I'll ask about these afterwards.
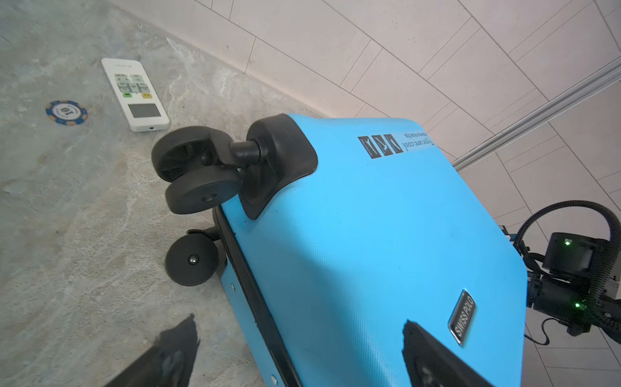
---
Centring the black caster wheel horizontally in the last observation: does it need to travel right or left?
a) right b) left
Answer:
a) right
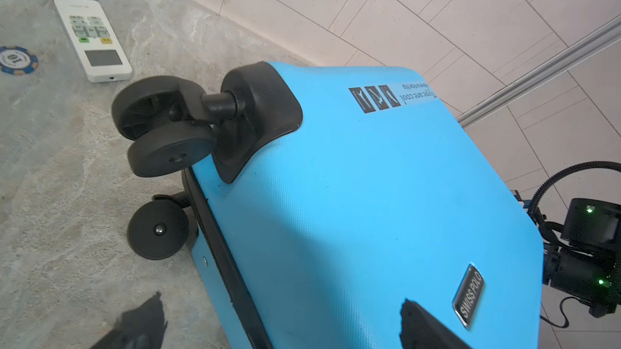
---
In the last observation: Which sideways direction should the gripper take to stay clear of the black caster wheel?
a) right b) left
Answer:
a) right
